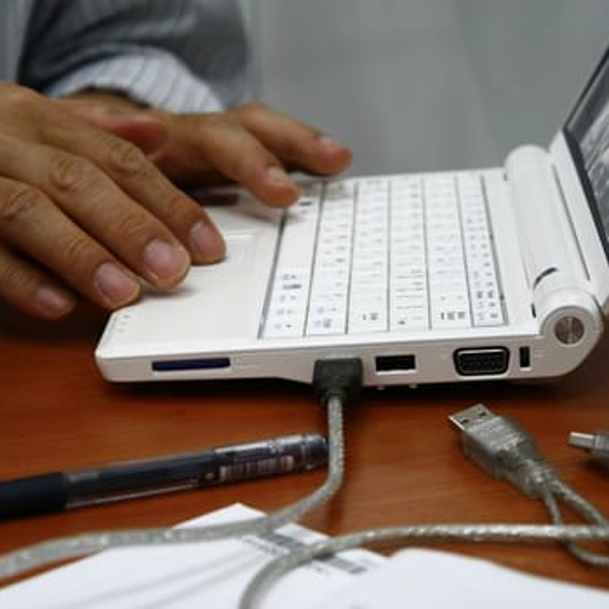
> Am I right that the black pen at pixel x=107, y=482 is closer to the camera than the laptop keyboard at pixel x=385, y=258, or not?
Yes.
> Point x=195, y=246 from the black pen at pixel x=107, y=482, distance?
6 inches or so.
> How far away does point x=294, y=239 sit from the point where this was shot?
It's about 30 inches away.
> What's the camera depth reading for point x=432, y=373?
I'd say 25 inches.
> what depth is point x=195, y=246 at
About 29 inches.
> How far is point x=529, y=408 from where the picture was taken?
The depth is 25 inches.
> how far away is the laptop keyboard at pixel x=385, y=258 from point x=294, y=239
Roughly 2 inches.
